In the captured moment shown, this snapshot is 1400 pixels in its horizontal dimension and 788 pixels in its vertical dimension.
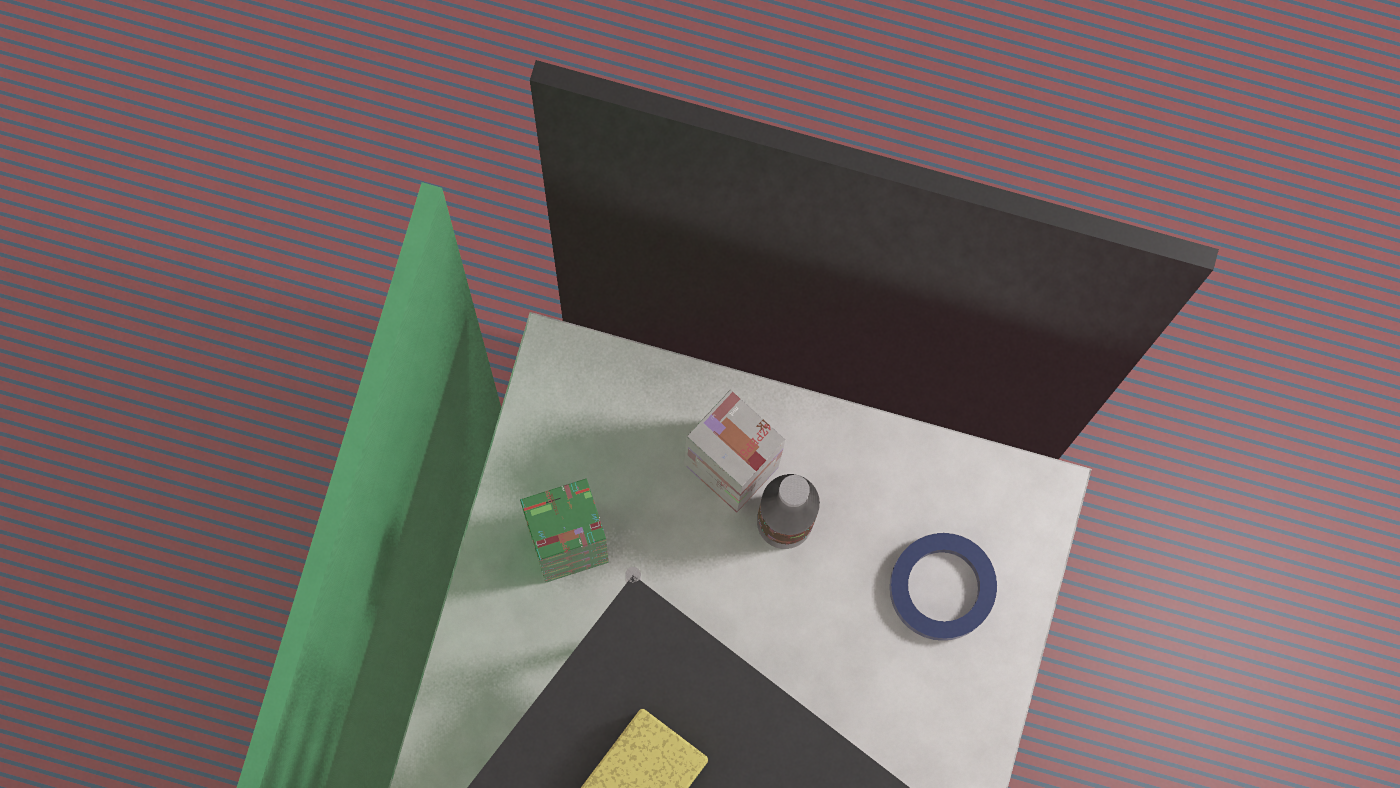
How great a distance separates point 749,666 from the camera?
2.828m

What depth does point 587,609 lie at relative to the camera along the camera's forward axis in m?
3.395

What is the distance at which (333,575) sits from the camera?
3.021m

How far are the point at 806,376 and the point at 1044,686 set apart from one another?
599 mm

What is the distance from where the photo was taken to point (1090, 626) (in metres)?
4.252

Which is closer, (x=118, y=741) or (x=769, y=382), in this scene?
(x=769, y=382)

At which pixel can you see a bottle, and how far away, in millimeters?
[787, 511], 3233 millimeters

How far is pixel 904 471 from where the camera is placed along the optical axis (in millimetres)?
3426

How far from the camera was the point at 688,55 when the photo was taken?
4.380 meters

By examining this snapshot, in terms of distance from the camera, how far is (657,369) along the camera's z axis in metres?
3.441

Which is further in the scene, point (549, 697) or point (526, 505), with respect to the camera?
point (526, 505)

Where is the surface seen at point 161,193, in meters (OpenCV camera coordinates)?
(-0.728, -0.271, 4.335)

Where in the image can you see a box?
(565,530)

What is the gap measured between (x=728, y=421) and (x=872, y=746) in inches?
15.72

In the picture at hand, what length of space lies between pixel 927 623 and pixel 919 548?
8.0 centimetres

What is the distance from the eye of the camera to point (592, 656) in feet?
9.275

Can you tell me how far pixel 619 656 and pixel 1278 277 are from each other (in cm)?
177.9

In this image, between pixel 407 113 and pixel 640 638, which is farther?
pixel 407 113

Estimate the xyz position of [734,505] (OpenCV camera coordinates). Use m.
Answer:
(0.036, 0.118, 3.382)
